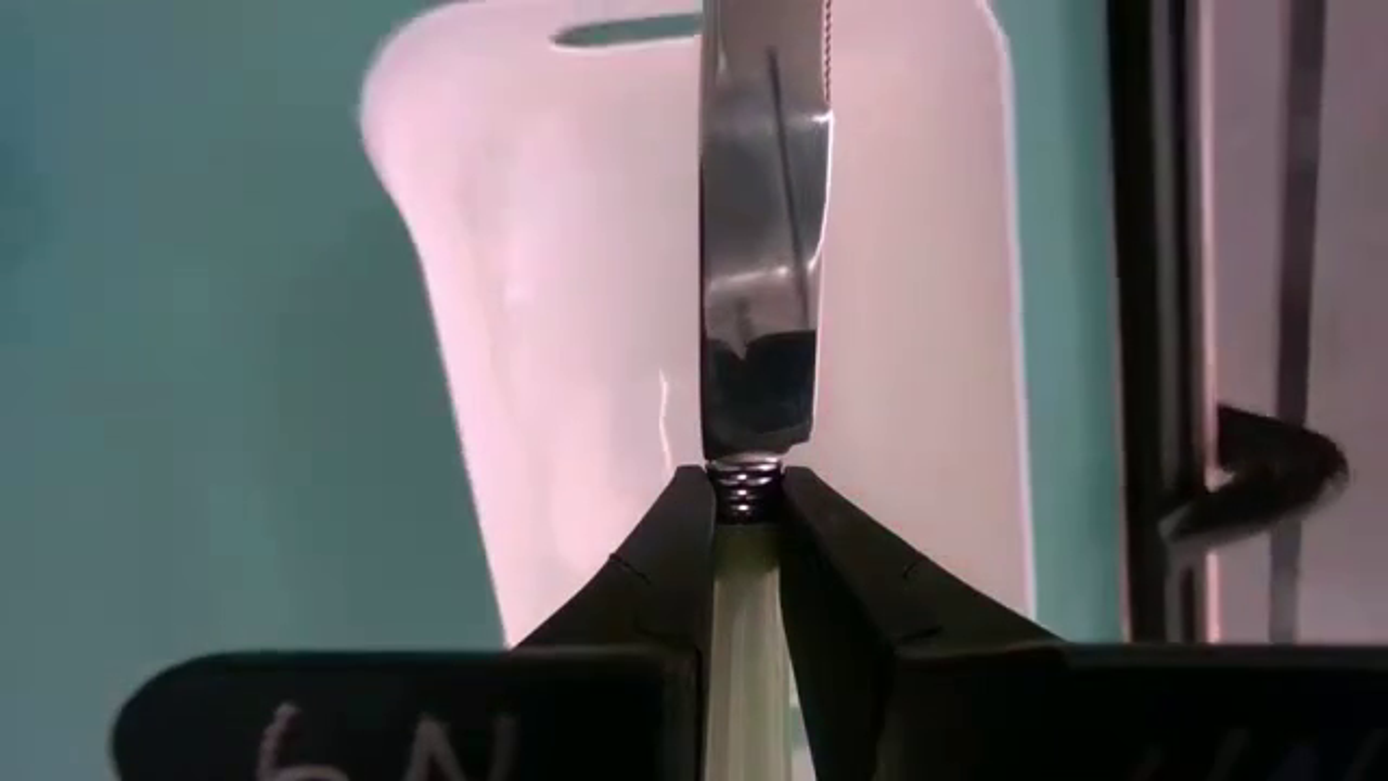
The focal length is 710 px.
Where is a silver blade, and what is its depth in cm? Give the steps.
Position in the image: (764, 109)
Edge pixels: (701, 229), (823, 229)
Span in pixels = 823 - 701 = 122 px
Actual span ≈ 1.6 cm
Distance = focal length · actual span / span in pixels = 710 · 1.6 / 122 = 9.3 cm
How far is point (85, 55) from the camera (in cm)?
19.3
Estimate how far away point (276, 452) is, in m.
0.22
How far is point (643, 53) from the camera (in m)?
0.22
